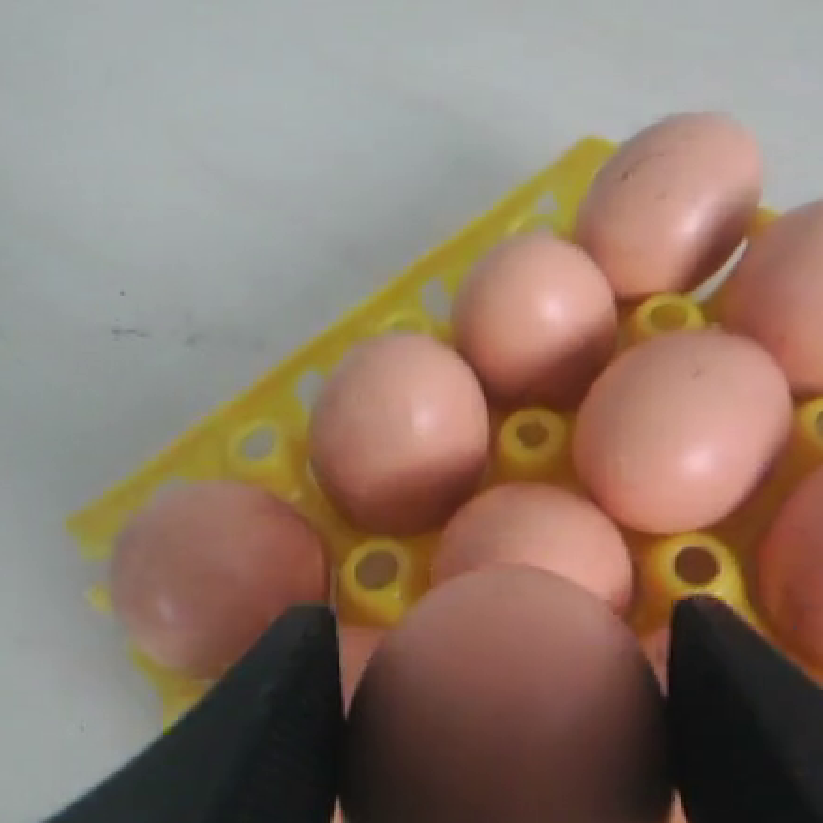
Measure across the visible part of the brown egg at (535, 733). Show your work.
Actual size ≈ 3.7 cm
Edge pixels: (349, 733), (664, 733)
Size in pixels = 664 - 349 = 315 px
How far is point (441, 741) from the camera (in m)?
0.100
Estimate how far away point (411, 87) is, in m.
0.366
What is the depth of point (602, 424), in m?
0.189
